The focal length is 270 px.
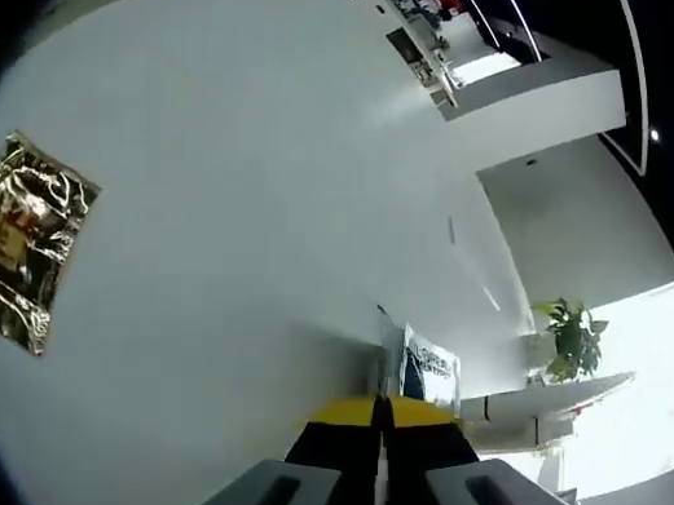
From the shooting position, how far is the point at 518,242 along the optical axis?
7.778 feet

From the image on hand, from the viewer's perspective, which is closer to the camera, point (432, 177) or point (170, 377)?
point (170, 377)

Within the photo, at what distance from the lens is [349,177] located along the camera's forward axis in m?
0.197

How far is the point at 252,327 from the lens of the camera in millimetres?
105

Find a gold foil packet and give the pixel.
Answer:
(17, 244)

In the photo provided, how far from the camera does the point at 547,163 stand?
242.0 centimetres

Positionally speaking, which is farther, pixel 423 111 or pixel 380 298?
pixel 423 111

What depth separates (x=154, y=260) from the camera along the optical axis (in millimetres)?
82

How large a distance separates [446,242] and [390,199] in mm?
137

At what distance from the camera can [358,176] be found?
207 millimetres

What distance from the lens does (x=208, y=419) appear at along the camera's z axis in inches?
3.02

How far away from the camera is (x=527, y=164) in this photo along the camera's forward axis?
261.8 centimetres

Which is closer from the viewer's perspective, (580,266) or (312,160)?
(312,160)

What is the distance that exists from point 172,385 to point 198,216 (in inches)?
2.55

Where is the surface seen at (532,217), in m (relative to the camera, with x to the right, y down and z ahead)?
(2.048, -0.410, 2.348)

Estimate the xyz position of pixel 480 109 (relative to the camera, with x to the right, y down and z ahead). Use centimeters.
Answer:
(121.2, -131.2, 193.9)

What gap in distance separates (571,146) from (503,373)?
3.505 meters

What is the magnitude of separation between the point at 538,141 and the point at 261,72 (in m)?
2.858
